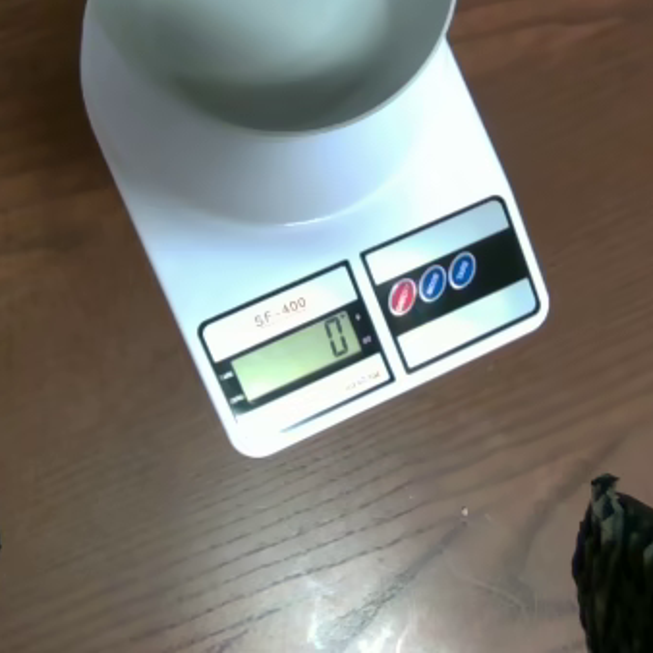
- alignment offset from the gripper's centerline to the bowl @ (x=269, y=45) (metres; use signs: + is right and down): [-0.007, -0.056]
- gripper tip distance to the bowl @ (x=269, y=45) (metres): 0.197
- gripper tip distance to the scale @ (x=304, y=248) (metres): 0.171
